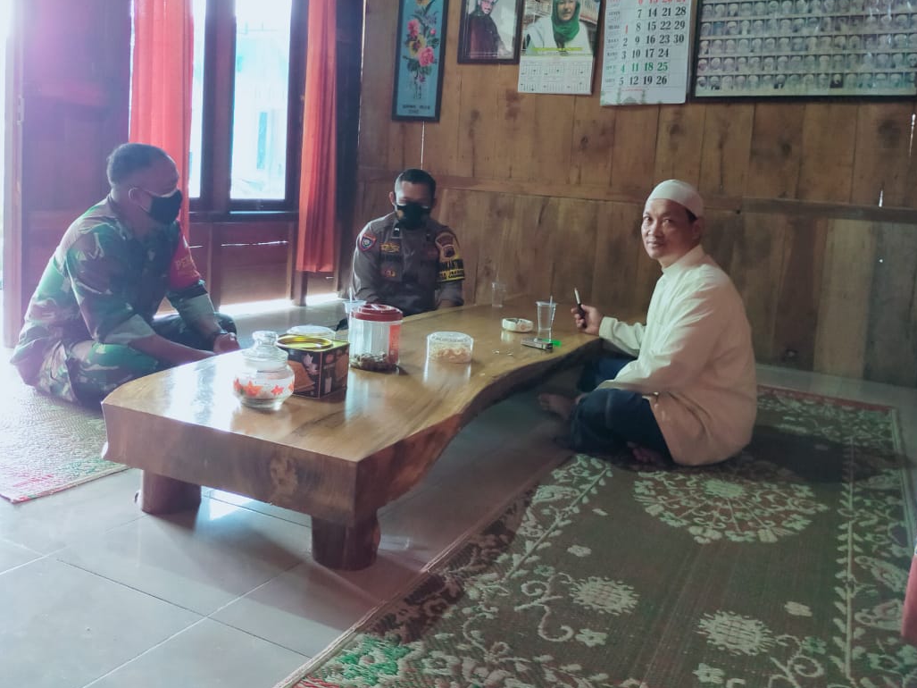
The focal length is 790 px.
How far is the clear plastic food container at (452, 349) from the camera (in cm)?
222.5
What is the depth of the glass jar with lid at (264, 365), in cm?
169.8
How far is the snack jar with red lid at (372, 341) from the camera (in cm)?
205.9
